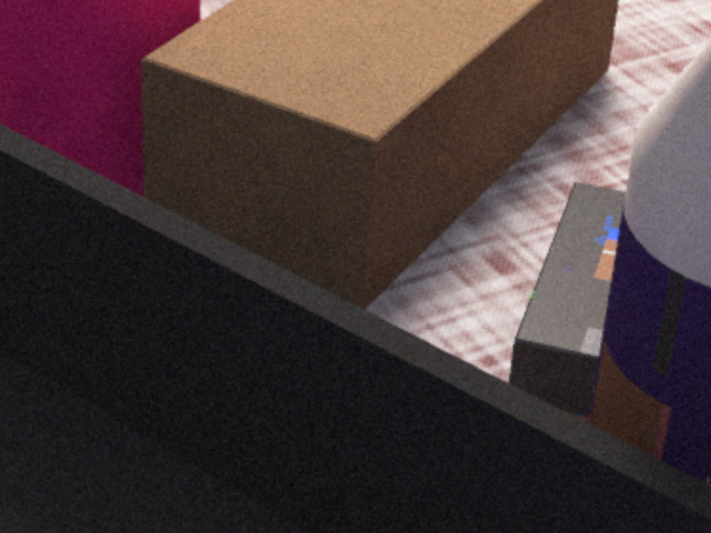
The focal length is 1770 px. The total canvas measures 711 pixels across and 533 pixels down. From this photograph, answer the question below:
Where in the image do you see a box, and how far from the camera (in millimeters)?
(382,78), 545 millimeters

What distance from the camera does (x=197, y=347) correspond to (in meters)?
0.462

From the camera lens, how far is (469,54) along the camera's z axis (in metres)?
0.561

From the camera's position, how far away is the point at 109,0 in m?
0.550

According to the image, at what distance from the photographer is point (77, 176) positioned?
0.470 metres

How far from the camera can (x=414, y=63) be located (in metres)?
0.554

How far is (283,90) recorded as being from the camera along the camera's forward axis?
1.759 feet

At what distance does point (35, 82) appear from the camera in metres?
0.570

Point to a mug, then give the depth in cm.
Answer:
(86, 4), 55.0 cm

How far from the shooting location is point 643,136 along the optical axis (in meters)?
0.398
